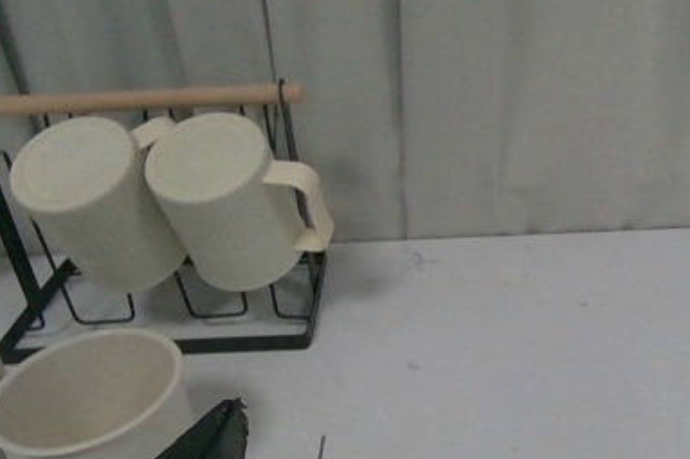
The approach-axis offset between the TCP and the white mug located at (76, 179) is 312 millimetres.
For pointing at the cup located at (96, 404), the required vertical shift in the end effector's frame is down.
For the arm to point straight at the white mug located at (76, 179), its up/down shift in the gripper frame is 111 millimetres down.
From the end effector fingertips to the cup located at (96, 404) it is 390 millimetres.
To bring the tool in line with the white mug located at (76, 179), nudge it left.
